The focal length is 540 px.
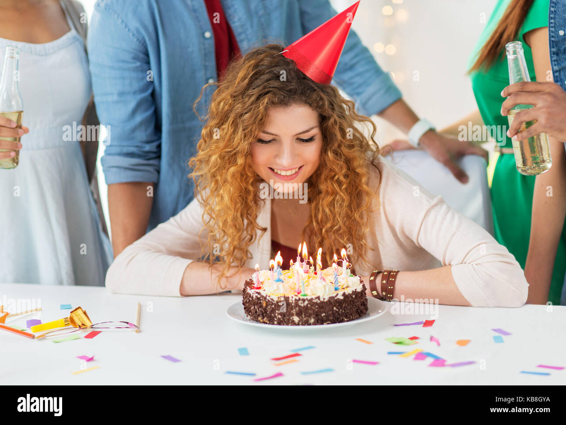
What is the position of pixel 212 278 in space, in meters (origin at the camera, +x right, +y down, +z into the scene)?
(-0.19, 0.18, 1.48)

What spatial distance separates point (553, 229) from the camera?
1924mm

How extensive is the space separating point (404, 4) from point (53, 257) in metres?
2.15

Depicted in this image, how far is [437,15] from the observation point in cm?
286

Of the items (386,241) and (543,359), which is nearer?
(543,359)

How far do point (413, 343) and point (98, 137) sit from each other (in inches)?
66.8

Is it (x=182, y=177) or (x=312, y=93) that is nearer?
(x=312, y=93)

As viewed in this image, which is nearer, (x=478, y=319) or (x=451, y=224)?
(x=478, y=319)

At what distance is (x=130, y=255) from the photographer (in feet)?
5.26

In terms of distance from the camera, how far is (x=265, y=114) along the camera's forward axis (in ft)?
4.88

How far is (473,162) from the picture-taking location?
2.14m

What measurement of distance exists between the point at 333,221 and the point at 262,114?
0.40 meters

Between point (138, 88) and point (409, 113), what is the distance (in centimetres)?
108

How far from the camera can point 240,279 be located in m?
1.49

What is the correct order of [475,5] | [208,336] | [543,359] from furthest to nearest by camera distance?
[475,5] → [208,336] → [543,359]

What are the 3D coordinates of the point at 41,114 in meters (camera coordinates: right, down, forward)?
(-0.89, -0.36, 2.00)

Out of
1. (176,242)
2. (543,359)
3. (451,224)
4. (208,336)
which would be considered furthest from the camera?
(176,242)

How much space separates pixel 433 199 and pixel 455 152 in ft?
2.43

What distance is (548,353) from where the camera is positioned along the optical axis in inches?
37.8

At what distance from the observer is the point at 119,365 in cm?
95

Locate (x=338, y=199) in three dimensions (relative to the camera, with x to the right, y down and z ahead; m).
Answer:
(0.16, -0.04, 1.61)

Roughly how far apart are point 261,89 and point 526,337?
2.99 feet
